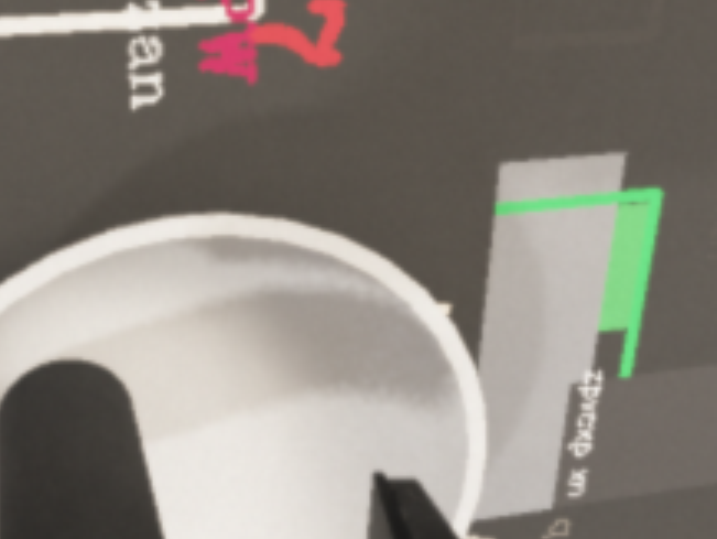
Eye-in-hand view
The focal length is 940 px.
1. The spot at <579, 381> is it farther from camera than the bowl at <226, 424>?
Yes.
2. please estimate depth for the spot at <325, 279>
The range from the camera to the spot at <325, 279> is 15.6 centimeters.
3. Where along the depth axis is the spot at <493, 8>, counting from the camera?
From where the picture was taken, the spot at <493, 8> is about 16.2 centimeters away.
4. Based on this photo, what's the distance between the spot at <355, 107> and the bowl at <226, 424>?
Measured point to point, the spot at <355, 107> and the bowl at <226, 424> are 6.2 centimeters apart.
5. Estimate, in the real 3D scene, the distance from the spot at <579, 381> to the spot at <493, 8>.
Straight-line distance, the spot at <579, 381> to the spot at <493, 8>: 8.1 centimeters.
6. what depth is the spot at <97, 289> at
The depth at the spot at <97, 289> is 15.0 centimeters.
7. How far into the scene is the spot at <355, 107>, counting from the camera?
The camera's distance to the spot at <355, 107> comes out to 16.0 centimeters.
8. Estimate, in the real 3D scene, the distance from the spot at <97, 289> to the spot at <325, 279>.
The spot at <97, 289> and the spot at <325, 279> sit about 3.7 centimeters from each other.
